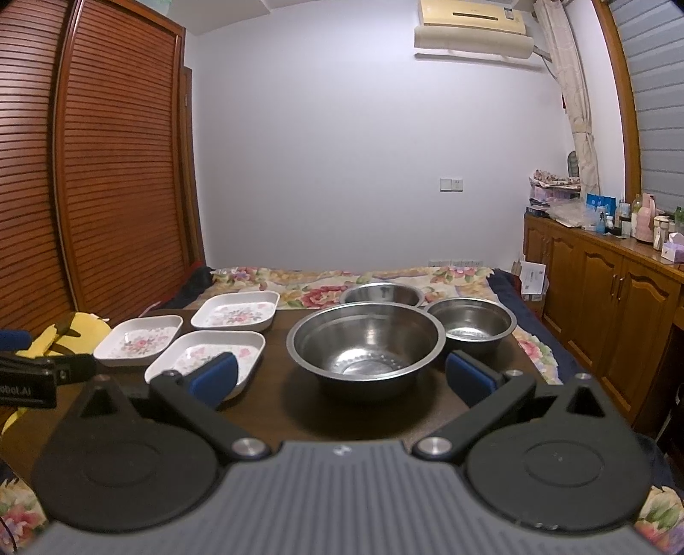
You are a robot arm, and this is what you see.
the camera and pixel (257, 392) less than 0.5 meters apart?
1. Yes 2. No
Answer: 1.
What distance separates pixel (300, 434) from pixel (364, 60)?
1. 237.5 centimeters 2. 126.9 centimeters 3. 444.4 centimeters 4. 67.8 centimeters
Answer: 1.
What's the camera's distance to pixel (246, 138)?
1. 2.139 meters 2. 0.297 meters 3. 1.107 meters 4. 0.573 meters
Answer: 1.
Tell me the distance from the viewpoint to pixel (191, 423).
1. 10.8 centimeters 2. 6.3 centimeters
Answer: 2.
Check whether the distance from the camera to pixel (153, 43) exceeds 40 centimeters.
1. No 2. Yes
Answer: 2.
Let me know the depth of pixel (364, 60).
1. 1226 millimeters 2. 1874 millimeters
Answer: 2.
